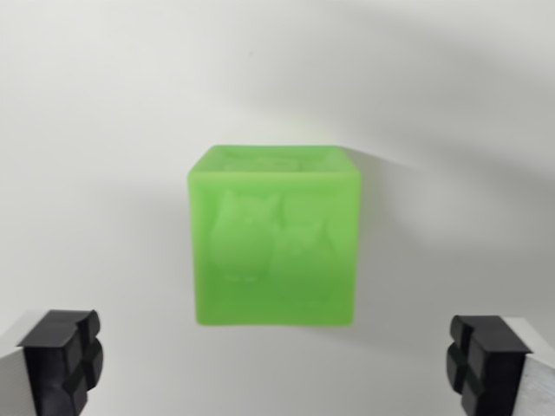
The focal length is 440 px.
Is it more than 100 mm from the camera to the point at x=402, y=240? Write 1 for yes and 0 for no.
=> 1
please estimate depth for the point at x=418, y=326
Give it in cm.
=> 20.6 cm
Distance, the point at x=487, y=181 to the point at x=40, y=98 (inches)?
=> 7.3 in
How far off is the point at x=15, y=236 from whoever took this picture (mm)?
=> 192 mm
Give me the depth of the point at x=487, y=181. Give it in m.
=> 0.186 m
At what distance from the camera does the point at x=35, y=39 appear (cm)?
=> 16.9 cm
